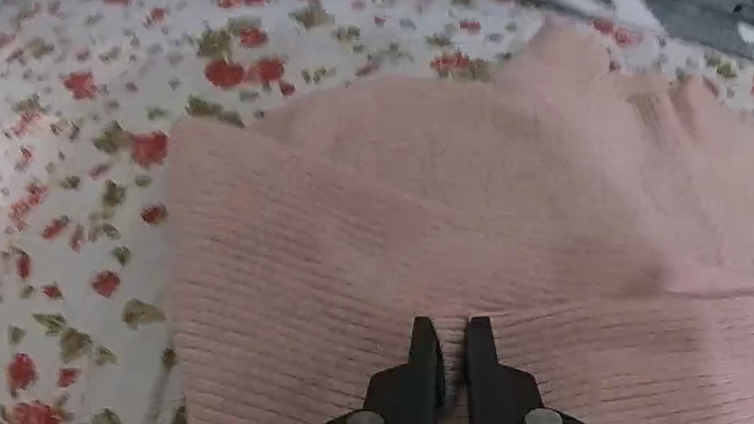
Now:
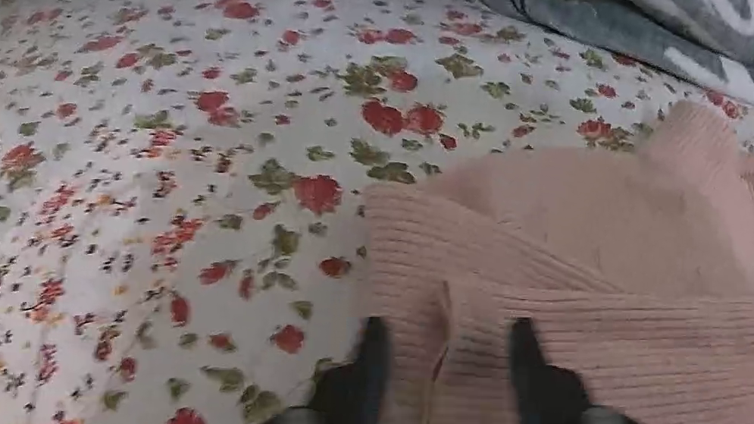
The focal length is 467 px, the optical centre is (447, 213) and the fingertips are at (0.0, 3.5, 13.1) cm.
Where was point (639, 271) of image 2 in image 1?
[472, 194]
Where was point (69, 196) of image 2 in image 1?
out of view
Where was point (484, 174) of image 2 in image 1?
[302, 110]
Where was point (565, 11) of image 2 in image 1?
out of view
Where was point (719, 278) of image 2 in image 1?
[587, 204]
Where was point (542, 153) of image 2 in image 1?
[373, 85]
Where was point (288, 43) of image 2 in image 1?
[154, 19]
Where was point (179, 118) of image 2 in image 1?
[48, 99]
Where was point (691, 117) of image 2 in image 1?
[558, 39]
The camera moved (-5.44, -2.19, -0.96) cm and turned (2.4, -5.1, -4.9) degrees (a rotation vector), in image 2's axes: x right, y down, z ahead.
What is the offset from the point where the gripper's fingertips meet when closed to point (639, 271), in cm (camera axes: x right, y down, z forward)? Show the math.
Match in image 1: (472, 194)
Lens distortion: too large to triangulate
Depth ≈ 18.1 cm
Right of the camera ≈ 8.0 cm
Down from the camera ≈ 2.4 cm
From the fingertips = (right, down, depth) - fingertips = (8.0, 2.4, 18.1) - (0.0, 3.5, 13.1) = (8.0, -1.1, 5.0) cm
Between the fingers? no
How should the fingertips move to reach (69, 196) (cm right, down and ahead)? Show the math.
Match in image 1: out of view, so can't triangulate
Depth ≈ 16.0 cm
Right of the camera ≈ -17.2 cm
Down from the camera ≈ -0.8 cm
From the fingertips = (right, down, depth) - fingertips = (-17.2, -0.8, 16.0) - (0.0, 3.5, 13.1) = (-17.2, -4.3, 2.9) cm
Between the fingers? no
